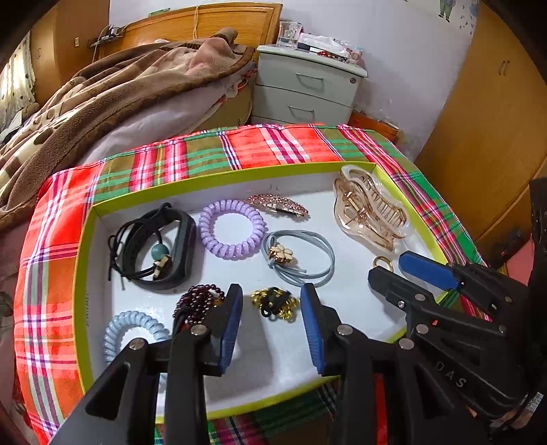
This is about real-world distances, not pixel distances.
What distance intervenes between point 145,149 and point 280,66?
25.39 inches

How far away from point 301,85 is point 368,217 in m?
0.71

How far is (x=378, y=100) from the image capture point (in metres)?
0.80

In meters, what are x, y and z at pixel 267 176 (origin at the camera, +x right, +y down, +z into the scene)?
(-0.003, -0.049, 0.171)

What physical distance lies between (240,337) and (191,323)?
0.03 metres

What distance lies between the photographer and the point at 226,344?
0.251 ft

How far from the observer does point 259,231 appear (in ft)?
0.51

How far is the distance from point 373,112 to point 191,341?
1179 millimetres

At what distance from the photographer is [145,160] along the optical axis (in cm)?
20.0

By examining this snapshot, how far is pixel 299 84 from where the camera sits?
61.9cm

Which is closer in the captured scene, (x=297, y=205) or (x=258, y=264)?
(x=258, y=264)

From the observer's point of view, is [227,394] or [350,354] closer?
[350,354]

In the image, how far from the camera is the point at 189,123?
0.44 meters

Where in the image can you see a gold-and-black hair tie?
[274, 304]

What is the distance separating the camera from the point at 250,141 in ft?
0.76

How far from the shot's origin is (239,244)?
0.15m

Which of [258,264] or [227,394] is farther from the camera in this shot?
[258,264]

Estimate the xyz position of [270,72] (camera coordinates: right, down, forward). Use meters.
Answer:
(-0.001, -0.592, 0.601)
